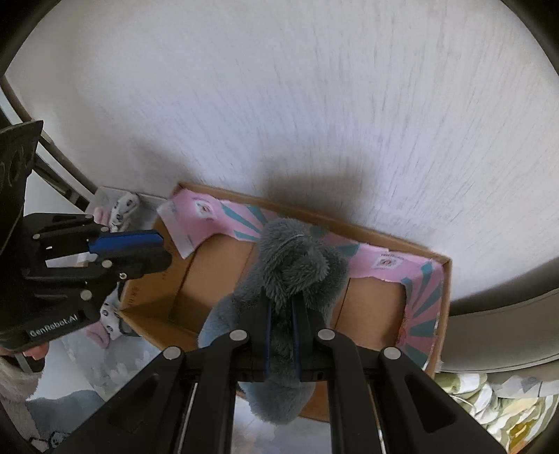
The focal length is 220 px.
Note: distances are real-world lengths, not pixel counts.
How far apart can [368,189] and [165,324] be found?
27.5 cm

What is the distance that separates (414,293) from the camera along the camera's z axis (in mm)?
204

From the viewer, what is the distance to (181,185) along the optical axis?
239 mm

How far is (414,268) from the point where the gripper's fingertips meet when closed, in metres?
0.159

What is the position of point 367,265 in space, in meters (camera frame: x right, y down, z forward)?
(0.097, 0.033, 0.220)

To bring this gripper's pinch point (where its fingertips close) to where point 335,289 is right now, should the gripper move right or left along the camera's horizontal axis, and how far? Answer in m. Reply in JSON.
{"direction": "right", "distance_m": 0.031}

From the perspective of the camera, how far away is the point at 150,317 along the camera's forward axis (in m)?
0.223

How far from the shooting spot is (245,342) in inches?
2.74

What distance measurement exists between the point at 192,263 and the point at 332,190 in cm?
21.8

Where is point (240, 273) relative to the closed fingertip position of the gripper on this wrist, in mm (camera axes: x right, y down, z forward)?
(-52, 15, 151)

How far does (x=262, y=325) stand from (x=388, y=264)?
176 mm

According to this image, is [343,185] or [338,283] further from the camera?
[343,185]

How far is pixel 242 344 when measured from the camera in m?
0.069

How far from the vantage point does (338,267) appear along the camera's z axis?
12.3cm

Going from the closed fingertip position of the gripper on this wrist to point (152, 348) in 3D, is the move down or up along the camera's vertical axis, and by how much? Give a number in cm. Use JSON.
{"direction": "down", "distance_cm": 12.9}

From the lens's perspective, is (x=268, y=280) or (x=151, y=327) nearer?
(x=268, y=280)

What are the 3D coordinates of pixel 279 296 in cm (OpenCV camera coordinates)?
(0.1, 3.1, 10.4)

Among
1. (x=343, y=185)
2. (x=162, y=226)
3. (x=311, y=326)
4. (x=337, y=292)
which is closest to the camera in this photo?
(x=311, y=326)

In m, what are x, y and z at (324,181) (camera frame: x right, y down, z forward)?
(0.038, -0.045, 0.174)

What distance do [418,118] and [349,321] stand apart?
222 millimetres

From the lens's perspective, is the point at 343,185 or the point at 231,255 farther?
the point at 231,255

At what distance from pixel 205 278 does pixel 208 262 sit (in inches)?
0.96

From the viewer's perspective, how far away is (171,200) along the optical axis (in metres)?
0.236

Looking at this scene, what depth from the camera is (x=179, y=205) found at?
24.8 cm

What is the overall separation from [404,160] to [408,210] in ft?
0.180

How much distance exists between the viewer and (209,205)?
251mm

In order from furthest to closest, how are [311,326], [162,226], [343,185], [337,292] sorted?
1. [162,226]
2. [343,185]
3. [337,292]
4. [311,326]
